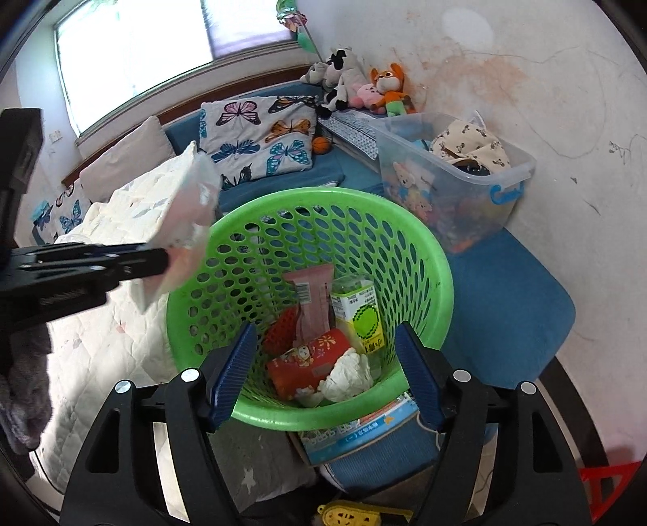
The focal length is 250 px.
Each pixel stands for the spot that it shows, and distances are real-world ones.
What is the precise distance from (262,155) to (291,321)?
2.871 feet

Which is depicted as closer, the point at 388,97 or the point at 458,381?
the point at 458,381

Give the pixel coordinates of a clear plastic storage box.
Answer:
[457,182]

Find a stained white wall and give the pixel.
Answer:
[525, 73]

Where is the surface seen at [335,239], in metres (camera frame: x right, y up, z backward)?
(0.013, 0.030, -0.340)

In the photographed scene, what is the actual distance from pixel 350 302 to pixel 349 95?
103.1cm

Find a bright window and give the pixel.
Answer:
[134, 53]

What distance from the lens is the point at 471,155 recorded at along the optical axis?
485mm

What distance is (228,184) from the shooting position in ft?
3.365

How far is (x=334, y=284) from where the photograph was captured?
0.345 metres

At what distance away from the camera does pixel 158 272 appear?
5.66 inches

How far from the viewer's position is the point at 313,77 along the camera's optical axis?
1046 mm

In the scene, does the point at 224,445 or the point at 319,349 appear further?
the point at 319,349

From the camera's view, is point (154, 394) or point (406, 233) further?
point (406, 233)

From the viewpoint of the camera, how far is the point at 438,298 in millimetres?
184

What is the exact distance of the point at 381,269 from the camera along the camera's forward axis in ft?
1.058

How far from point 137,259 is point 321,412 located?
0.149 metres

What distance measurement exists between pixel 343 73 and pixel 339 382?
3.992ft

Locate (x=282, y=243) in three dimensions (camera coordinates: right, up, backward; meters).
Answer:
(-0.061, 0.025, -0.345)

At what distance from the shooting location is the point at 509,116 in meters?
0.455
